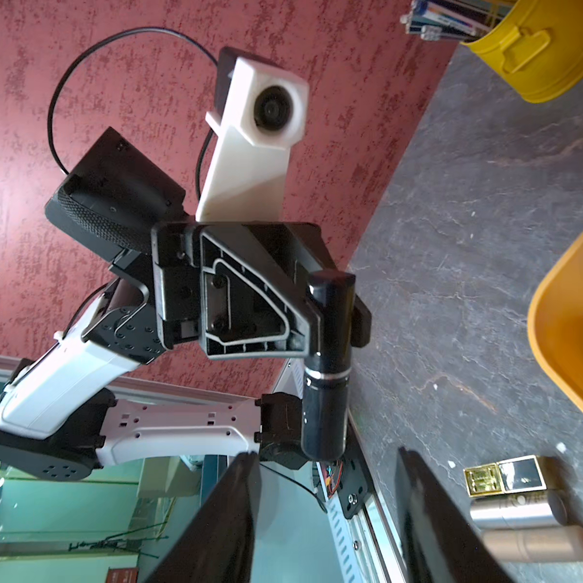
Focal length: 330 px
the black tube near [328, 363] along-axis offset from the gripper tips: 3.8 centimeters
